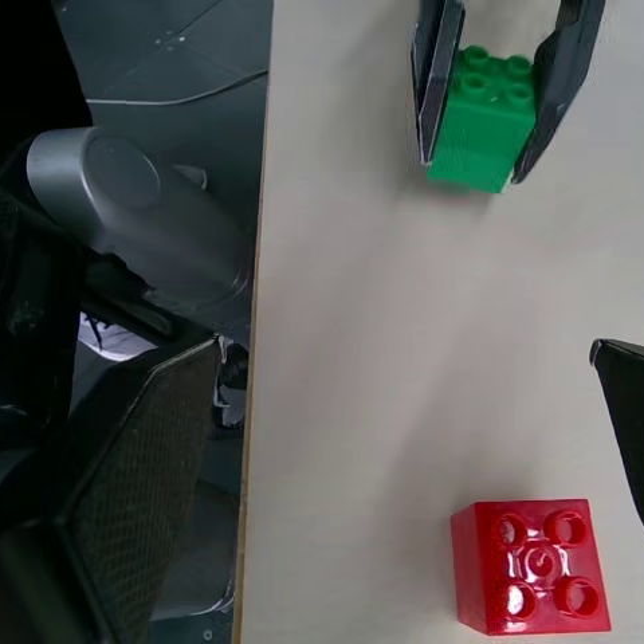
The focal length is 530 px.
Operator: In a horizontally flipped print of this photo, which half, right or left, should you tell a friend to check for the red cube at (527,570)?
A) right
B) left
Robot: B
Operator: If a spotlight crossed the photo starting at the right edge, would it light the green cube at (489,114) after or before lighting the centre?
A) after
B) before
Robot: B
Operator: Because of the green cube at (489,114), which side of the frame is the risky lane, left or right?
A) left
B) right
Robot: B
